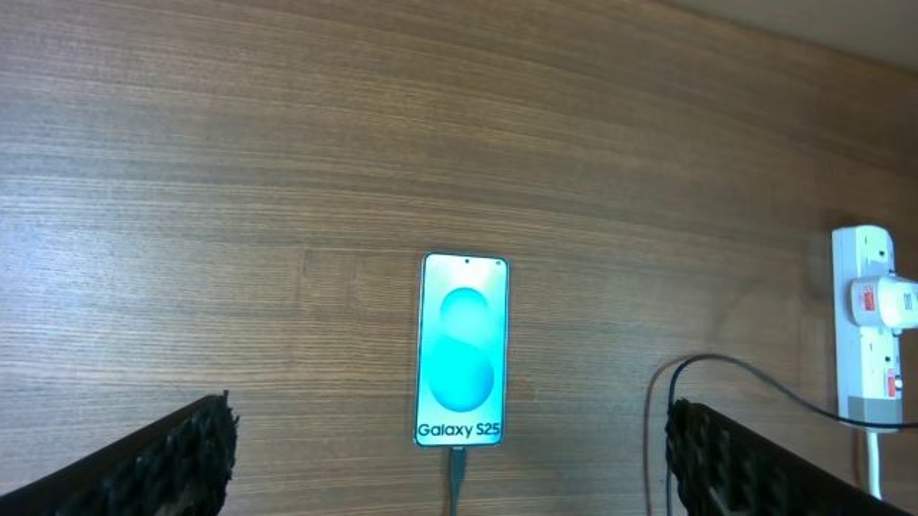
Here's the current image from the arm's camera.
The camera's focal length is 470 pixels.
Q1. How far are the tips of the gripper jaws from the phone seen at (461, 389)? [cm]
A1. 27 cm

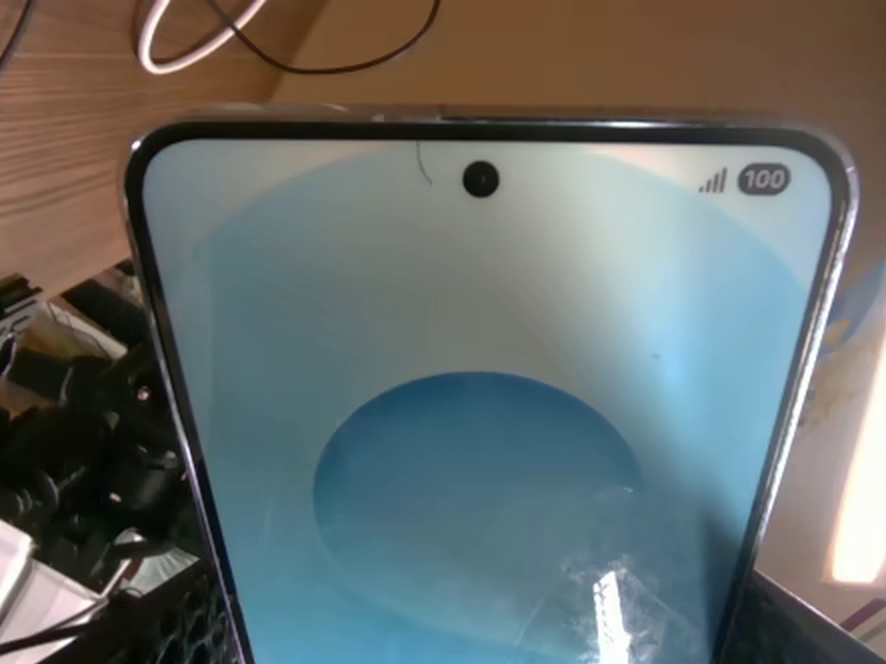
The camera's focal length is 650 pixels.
Q2. How far are the tips of the gripper jaws from the phone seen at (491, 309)? [cm]
A2. 5 cm

